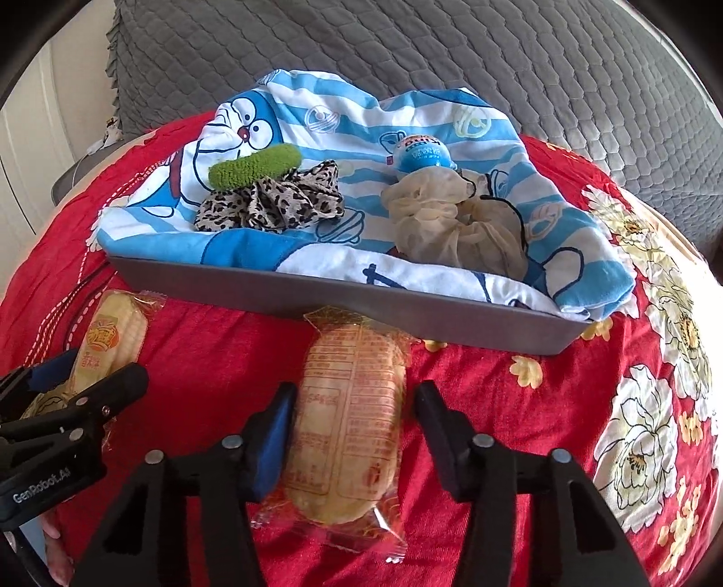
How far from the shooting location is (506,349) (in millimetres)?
130

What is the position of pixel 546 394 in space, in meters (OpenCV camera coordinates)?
(0.097, 0.041, 0.116)

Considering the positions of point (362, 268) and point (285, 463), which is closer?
point (285, 463)

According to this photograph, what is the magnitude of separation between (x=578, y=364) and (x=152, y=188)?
0.318m

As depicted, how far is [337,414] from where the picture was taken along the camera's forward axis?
0.305 feet

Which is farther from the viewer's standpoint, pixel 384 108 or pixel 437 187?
pixel 384 108

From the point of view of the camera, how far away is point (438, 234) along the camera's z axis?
0.452 ft

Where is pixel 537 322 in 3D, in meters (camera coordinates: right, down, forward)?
(0.081, 0.003, 0.107)

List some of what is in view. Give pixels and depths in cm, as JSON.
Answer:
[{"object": "beige scrunchie", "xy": [448, 221], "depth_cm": 13.8}, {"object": "blue egg-shaped capsule", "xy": [420, 154], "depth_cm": 16.4}, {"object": "leopard scrunchie", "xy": [271, 203], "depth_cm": 15.9}, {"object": "blue cartoon cloth", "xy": [344, 118], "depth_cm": 22.8}, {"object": "green scrunchie", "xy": [255, 165], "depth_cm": 15.2}, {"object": "grey tray", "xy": [407, 312], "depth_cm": 12.0}]

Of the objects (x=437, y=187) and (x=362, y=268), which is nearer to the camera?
(x=362, y=268)

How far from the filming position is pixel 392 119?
21.5 cm

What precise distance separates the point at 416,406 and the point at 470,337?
1.74 inches

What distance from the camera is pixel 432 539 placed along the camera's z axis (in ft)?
0.267

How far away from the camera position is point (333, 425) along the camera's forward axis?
0.300ft

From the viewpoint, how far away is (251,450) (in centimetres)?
7.0

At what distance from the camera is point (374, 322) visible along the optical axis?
4.85 inches

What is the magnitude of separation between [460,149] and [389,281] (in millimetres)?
196

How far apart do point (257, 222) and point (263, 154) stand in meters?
0.051
